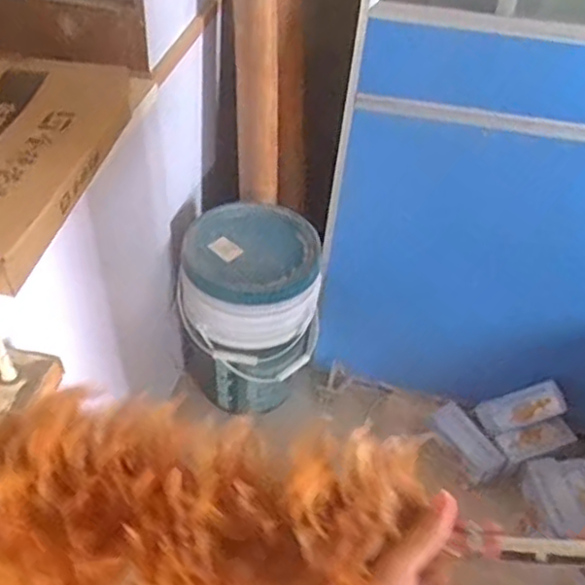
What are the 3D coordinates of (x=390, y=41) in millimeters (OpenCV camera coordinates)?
(203, -527, 1418)

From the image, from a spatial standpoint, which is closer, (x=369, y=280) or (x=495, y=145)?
(x=495, y=145)

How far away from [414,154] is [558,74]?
13.73 inches

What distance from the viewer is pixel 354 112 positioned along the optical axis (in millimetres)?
1544

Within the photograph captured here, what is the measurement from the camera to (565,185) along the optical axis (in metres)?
1.53

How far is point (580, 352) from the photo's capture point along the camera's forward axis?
1919mm

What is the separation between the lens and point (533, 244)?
1727 mm

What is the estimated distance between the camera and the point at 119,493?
0.37 m

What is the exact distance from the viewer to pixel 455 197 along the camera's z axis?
1690mm

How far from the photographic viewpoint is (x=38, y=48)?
50.89 inches

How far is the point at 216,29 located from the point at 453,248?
33.13 inches

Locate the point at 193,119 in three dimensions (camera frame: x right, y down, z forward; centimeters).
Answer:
(-23.1, -40.5, 154.6)

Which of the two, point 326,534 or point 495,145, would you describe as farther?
point 495,145

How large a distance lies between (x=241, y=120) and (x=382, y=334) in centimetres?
84.2

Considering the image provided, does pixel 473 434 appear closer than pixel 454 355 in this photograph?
Yes

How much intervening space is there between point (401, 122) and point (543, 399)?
0.72 meters

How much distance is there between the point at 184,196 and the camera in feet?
5.33

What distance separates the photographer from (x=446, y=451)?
1559 millimetres

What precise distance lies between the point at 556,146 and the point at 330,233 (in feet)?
2.17

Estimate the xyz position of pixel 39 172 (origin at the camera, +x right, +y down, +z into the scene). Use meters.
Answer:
(-0.350, -0.166, 0.899)

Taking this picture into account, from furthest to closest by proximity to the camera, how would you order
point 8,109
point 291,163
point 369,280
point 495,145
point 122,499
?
point 369,280
point 291,163
point 495,145
point 8,109
point 122,499

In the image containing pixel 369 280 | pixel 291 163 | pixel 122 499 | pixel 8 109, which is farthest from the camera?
pixel 369 280

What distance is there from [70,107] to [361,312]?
1.24 m
